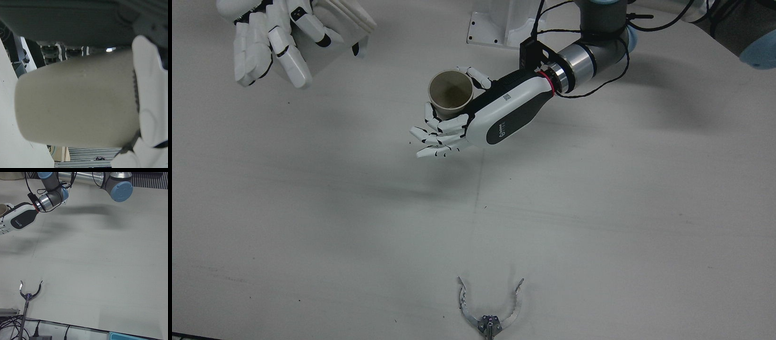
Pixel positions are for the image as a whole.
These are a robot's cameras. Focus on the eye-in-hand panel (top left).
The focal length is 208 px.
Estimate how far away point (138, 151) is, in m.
0.10
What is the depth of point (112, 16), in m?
0.08
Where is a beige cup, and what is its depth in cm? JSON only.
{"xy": [77, 100], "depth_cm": 10.8}
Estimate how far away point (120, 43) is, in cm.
9.6
